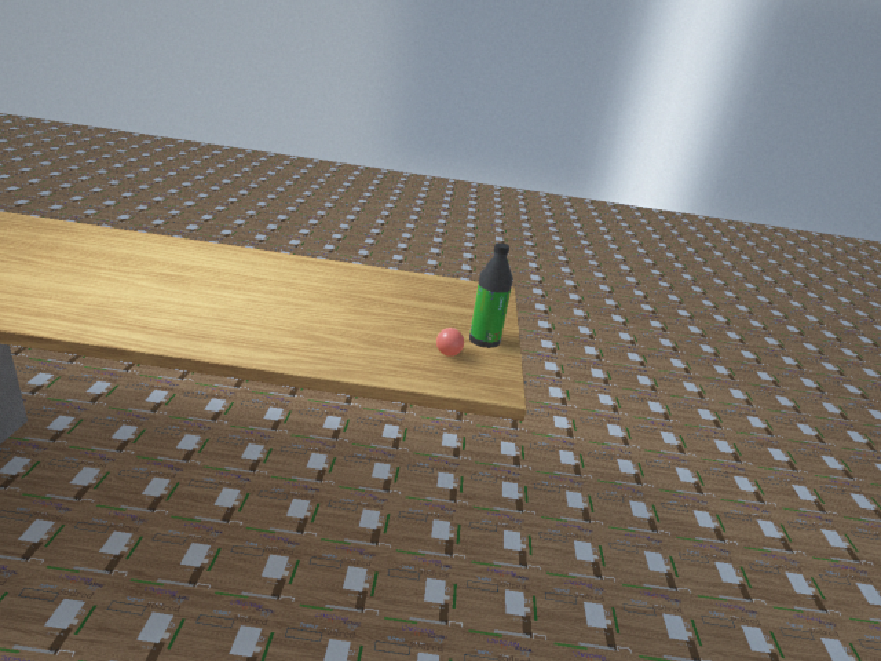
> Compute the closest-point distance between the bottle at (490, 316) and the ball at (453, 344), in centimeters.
5.0
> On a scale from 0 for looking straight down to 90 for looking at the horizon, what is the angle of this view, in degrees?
62
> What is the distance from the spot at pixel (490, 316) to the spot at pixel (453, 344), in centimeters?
10.8
